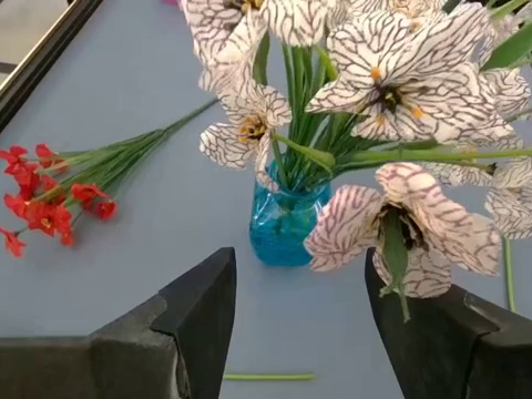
Query: Sighting down the gripper, is the blue vase at pixel <285, 211> within 3 centimetres of that line?
Result: no
Query: distance from camera to the blue vase at pixel <285, 211>? (Unit: cm) Roughly is fine. Digits only.
Result: 29
